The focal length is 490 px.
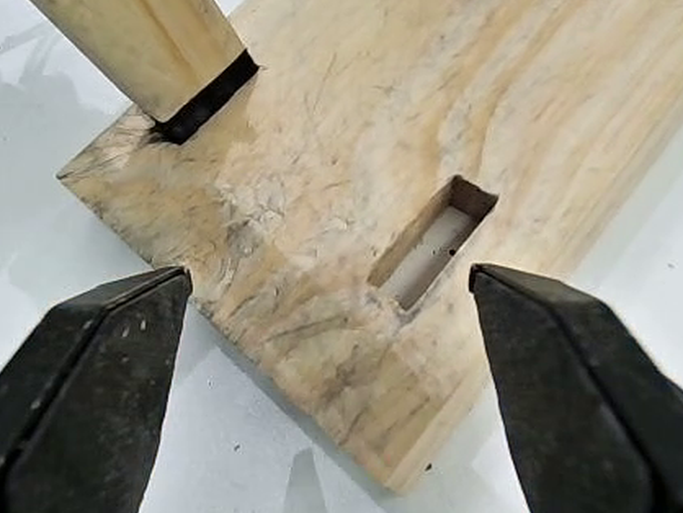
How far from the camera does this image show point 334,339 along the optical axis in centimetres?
12.0

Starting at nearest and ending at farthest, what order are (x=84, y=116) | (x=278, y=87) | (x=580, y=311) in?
(x=580, y=311), (x=278, y=87), (x=84, y=116)

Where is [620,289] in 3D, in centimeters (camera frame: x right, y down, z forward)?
(7.1, 0.8, 12.8)

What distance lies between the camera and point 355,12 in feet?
0.518

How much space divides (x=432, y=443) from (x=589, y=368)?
0.057m

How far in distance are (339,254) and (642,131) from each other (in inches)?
3.25

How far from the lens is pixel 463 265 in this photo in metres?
0.121

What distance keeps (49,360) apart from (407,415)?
0.241 feet

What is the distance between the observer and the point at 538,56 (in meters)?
0.137

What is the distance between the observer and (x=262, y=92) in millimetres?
154

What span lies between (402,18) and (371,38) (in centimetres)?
1.1

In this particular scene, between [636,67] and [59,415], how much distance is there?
5.94 inches

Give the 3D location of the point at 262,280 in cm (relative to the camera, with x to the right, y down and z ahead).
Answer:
(-2.1, 0.6, 13.0)

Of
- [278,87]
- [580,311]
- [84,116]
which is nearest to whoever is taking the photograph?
[580,311]

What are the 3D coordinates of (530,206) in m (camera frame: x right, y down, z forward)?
(0.046, -0.012, 0.123)

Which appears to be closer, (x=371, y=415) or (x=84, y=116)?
(x=371, y=415)

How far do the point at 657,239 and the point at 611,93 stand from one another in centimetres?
4.0

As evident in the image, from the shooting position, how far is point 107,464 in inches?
2.71

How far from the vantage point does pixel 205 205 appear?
14.3 centimetres

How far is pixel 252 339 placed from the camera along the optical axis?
0.124 metres

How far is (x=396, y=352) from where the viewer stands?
116 mm

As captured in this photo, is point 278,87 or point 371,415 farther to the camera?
point 278,87

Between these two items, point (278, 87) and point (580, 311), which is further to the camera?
point (278, 87)
